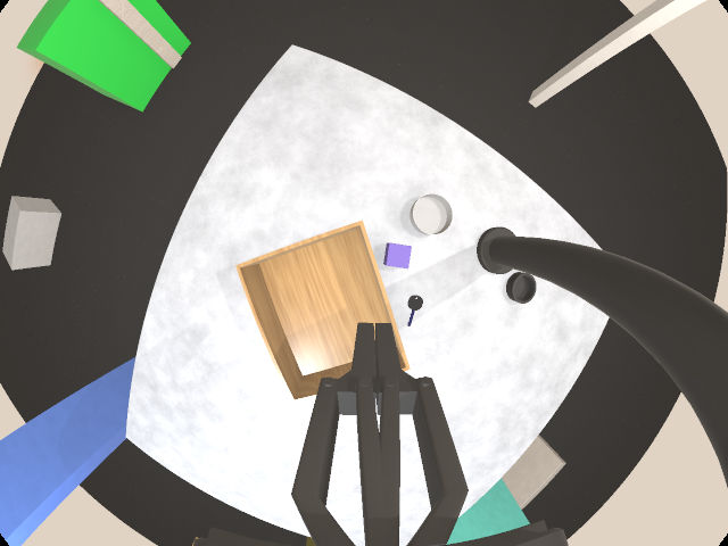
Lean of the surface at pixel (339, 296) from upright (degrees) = 90
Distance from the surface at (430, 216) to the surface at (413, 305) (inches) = 6.4
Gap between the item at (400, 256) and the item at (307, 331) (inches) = 0.7
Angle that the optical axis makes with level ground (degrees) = 84
